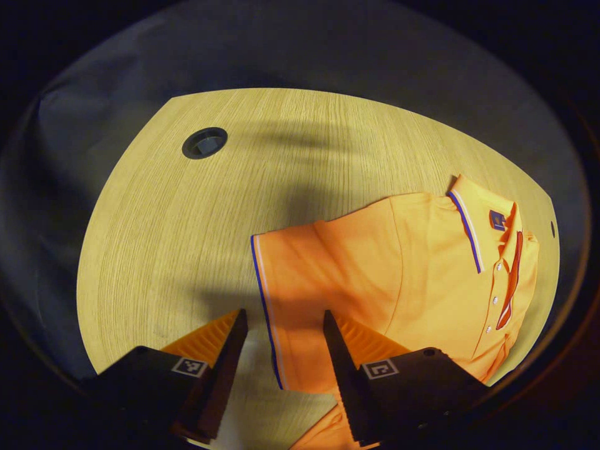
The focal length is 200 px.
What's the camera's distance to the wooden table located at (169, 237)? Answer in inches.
6.9 inches
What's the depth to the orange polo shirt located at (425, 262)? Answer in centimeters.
17.1 centimeters
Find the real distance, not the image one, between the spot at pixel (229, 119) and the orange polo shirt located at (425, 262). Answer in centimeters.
31.4 centimeters
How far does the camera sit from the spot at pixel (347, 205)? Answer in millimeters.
193 millimeters
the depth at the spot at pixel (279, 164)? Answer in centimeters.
20.7 centimeters
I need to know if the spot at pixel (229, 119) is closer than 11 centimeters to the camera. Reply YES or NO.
NO
